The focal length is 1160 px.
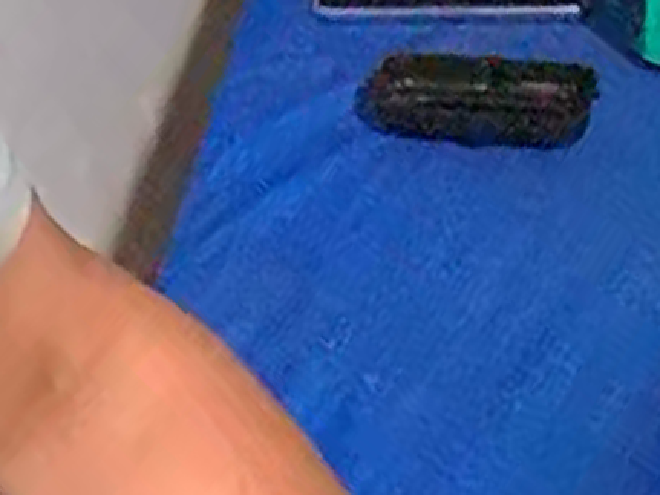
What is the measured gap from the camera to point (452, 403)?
2.146 feet

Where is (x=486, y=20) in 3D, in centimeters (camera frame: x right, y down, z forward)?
(9.2, -13.3, 67.0)

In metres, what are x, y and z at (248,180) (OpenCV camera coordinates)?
(-0.049, -0.041, 0.708)

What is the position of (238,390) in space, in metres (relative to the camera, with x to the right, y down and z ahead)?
(-0.030, 0.046, 0.387)

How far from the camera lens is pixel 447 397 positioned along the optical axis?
0.656 meters

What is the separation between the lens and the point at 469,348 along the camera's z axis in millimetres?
659

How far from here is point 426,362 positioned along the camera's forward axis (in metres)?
0.667

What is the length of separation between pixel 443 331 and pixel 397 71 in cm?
15.0

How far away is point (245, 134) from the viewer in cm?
70.8

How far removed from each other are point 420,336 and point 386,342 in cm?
2.0

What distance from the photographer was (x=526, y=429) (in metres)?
0.643

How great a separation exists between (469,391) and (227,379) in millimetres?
289

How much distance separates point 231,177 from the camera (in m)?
0.713

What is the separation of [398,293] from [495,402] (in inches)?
3.25

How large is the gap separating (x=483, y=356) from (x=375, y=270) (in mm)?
79

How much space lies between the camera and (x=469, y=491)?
65.1 centimetres

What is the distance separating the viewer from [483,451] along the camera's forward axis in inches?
25.64

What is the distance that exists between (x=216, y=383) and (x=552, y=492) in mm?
310
